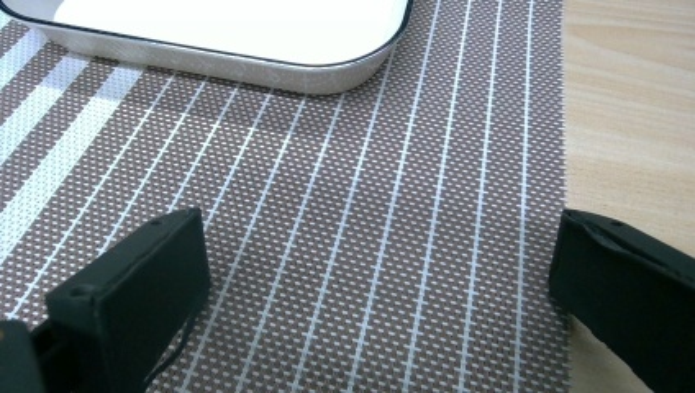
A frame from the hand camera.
The photo places the point at column 669, row 76 at a depth of 132 mm.
The real-world distance between the striped brown placemat at column 369, row 213 and the point at column 23, row 267 is approximately 97 mm.
Along the camera's viewing axis, the striped brown placemat at column 369, row 213 is 105 mm out.
The camera is separated from the white rectangular tray at column 246, row 38 by 139 mm.
Comparing how far the point at column 272, row 298 and the point at column 531, row 107 are from the camera, the nearer is the point at column 272, row 298.
Measured in 3D, the distance from the point at column 272, row 298 to the white rectangular tray at column 246, row 38 is 101 mm.
The range from the camera to the point at column 367, row 105 is 125 mm.
